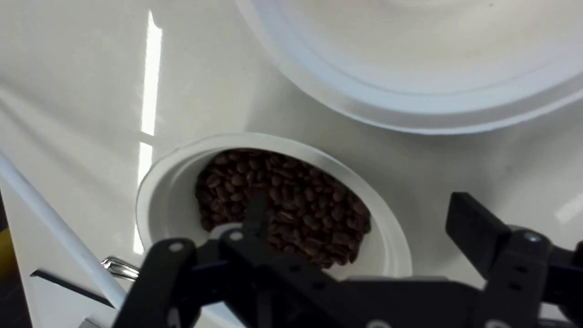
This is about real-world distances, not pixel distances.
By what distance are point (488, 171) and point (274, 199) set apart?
122 mm

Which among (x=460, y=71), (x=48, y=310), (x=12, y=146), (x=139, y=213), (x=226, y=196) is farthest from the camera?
(x=48, y=310)

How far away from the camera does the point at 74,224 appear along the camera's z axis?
0.30 meters

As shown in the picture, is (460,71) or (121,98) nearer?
(460,71)

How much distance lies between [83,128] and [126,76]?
62 millimetres

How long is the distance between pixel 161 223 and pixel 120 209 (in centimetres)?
9.6

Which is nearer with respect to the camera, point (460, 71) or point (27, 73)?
point (460, 71)

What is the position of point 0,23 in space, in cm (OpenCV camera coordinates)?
(-18.6, -9.0, 21.2)

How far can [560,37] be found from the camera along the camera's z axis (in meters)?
0.13

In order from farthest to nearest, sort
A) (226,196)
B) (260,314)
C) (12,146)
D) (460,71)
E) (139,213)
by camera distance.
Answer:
(12,146) → (226,196) → (139,213) → (460,71) → (260,314)

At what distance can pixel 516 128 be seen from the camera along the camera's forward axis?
17.1 centimetres

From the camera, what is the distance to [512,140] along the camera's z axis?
0.571 ft

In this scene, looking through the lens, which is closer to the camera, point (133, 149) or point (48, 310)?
point (133, 149)

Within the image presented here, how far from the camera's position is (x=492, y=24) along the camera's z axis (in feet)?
0.48

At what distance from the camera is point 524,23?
5.53 inches

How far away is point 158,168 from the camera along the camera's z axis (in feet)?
0.55

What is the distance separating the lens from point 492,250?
4.95 inches

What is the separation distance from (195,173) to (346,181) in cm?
9.4

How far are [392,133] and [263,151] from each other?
0.242 feet

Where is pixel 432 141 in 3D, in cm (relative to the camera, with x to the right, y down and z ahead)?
(7.6, -1.3, 18.5)

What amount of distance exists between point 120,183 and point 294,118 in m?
0.15

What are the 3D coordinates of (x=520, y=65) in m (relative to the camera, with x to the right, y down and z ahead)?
(0.093, -0.041, 0.137)

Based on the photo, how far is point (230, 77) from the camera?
0.634ft
